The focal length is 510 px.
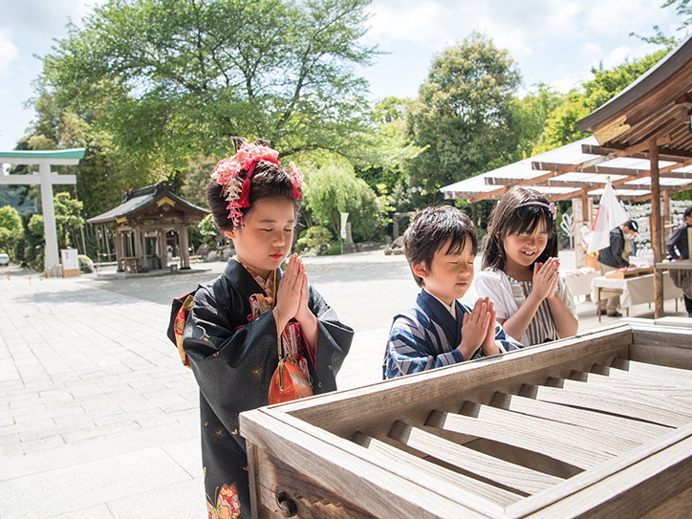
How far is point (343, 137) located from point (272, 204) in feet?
49.6

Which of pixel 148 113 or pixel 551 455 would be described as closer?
pixel 551 455

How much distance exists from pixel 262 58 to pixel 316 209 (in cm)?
1413

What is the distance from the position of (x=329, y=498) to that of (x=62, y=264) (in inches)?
965

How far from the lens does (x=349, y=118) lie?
53.8ft

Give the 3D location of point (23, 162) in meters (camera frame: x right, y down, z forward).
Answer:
(-12.56, -3.80, 20.38)

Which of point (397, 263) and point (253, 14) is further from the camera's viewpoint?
point (397, 263)

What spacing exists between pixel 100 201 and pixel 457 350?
33623 millimetres

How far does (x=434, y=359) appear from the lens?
57.8 inches

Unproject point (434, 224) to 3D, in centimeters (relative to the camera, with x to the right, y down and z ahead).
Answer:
(29, -12, 168)

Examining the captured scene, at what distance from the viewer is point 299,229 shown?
34.2 metres

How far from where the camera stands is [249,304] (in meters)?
1.58

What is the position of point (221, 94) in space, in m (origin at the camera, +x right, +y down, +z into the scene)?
(-3.55, -4.71, 14.76)

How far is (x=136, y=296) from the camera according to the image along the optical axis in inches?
516

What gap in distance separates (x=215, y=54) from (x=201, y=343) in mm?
16309

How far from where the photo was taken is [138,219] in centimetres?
2012

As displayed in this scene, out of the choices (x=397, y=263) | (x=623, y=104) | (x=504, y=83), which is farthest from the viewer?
(x=504, y=83)

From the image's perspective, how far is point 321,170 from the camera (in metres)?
28.9

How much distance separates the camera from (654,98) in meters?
5.24

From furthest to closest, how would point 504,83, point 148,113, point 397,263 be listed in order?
point 504,83 → point 397,263 → point 148,113

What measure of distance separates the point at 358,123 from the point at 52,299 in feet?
33.1

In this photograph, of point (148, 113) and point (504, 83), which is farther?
point (504, 83)

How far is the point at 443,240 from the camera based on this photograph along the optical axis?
1.65 m
